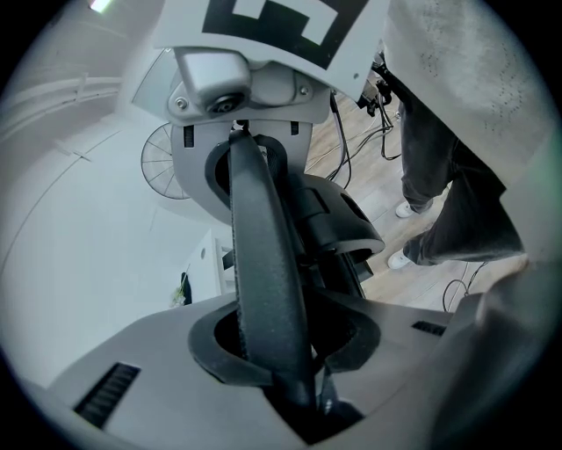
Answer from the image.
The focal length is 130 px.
Prompt: Along the viewing direction, how far away is pixel <182, 253>? Answer in millimetres.
Response: about 1162 millimeters

Prompt: Along the viewing direction, how far away is pixel <390, 179>? Answer in millimetres.
Response: about 1040 millimeters

Prompt: Along the viewing direction, how far away is pixel <175, 199>? Answer in millimetres.
Response: about 1468 millimeters

Prompt: Along the viewing direction, how far away is pixel <403, 264>? Answer in millimetres.
Response: about 784 millimeters

Prompt: Along the viewing direction, how far away is pixel <179, 279>? Answer in millimetres.
Response: about 978 millimeters

Prompt: Along the viewing direction, how far away is pixel <317, 119>? Answer in millimetres.
Response: about 101 millimeters

